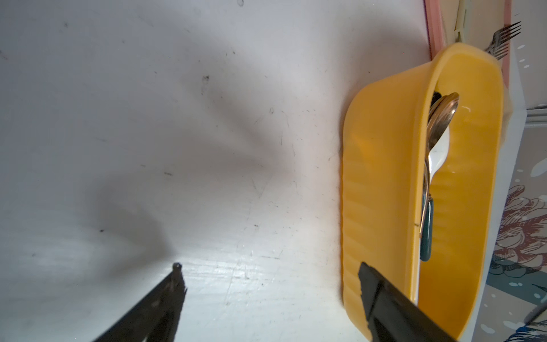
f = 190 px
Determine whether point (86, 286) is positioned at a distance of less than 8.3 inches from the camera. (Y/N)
Y
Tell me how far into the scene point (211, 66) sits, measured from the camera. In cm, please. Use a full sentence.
Point (211, 66) has a depth from the camera of 11 centimetres.
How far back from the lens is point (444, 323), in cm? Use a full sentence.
Relative to the camera, point (444, 323) sits at a depth of 20 centimetres.
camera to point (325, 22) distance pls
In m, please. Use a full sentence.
Measured from the camera, point (325, 22) is 0.14 metres away.
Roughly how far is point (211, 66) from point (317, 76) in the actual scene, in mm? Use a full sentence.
The vector from point (211, 66) to point (317, 76) has a length of 80 millimetres.
